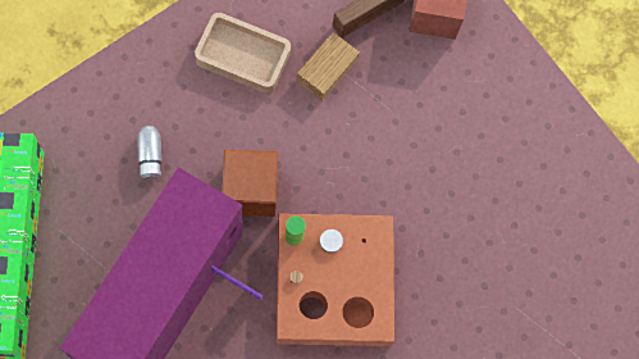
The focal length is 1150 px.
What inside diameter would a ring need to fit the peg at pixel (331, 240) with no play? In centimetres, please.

1.9

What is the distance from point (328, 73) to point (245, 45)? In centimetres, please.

8.1

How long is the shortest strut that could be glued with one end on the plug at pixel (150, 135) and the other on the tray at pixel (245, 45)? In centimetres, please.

7.1

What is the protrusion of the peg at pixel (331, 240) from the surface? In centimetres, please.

0.7

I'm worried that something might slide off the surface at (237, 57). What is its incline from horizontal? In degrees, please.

0

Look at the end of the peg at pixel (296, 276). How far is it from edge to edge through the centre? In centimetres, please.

1.0

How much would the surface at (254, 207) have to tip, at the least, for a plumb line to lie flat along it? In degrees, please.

2

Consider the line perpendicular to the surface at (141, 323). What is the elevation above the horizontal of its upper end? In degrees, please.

90

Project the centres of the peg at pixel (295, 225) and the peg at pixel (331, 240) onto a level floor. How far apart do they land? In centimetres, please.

3.1

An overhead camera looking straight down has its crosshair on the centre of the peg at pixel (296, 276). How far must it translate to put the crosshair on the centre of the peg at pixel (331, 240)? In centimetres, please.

4.2

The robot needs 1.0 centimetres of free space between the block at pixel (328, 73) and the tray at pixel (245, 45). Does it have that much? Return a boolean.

True

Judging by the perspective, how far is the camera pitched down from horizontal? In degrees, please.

73

